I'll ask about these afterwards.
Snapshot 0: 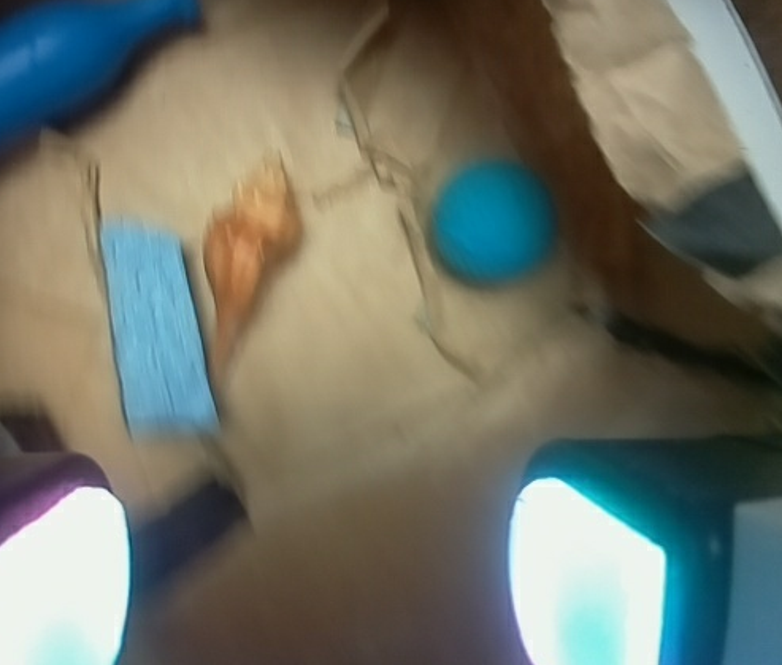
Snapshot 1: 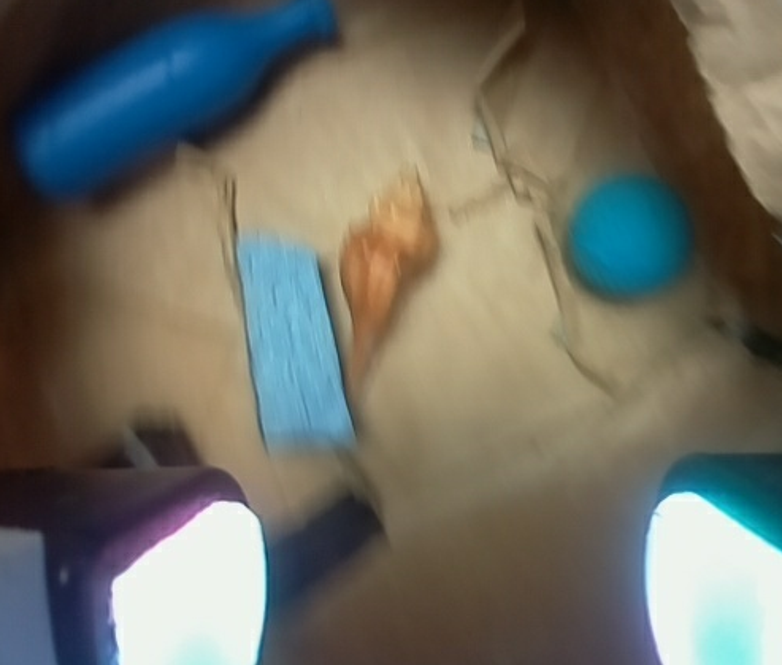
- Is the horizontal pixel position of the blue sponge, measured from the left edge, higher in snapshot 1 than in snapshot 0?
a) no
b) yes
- b
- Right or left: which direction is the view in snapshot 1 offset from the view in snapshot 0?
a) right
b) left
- b
